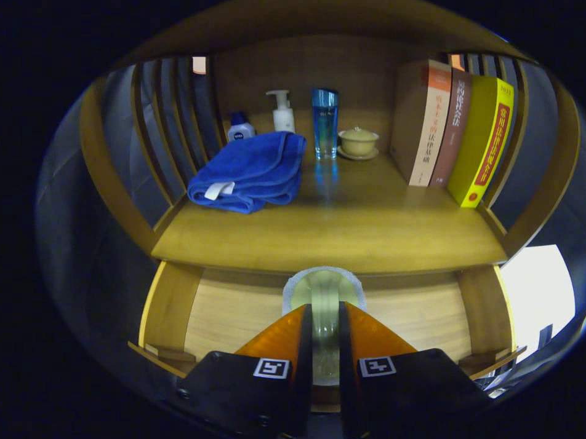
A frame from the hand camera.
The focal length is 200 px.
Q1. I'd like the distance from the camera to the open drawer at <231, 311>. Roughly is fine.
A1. The depth is 308mm.

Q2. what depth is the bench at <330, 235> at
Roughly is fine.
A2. 249mm, roughly.

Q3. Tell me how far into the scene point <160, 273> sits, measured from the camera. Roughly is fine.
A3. Point <160, 273> sits about 260mm away.

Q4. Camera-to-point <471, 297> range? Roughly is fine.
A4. Roughly 212mm from the viewpoint.

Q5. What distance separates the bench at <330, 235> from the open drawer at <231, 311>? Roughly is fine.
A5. approx 232mm

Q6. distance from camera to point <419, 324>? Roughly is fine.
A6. Close to 232mm.

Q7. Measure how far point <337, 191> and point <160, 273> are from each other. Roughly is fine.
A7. 327mm

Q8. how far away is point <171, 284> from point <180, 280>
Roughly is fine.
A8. Roughly 26mm in a straight line.

